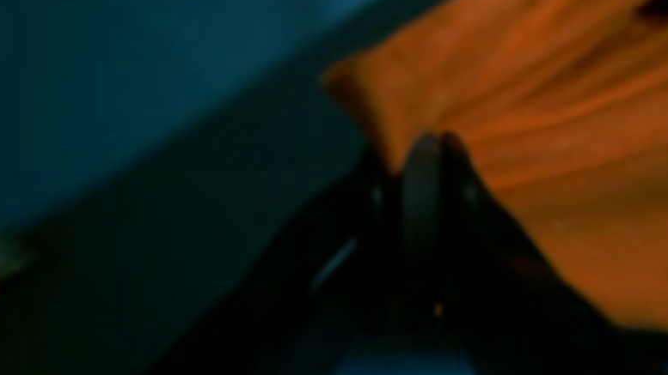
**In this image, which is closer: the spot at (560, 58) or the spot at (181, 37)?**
The spot at (560, 58).

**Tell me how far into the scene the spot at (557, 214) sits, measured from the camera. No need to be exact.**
14 cm.

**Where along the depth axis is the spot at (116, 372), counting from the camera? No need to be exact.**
18 cm.

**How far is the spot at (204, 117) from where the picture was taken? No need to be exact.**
18 cm.

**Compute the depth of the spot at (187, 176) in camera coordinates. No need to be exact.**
18 cm.

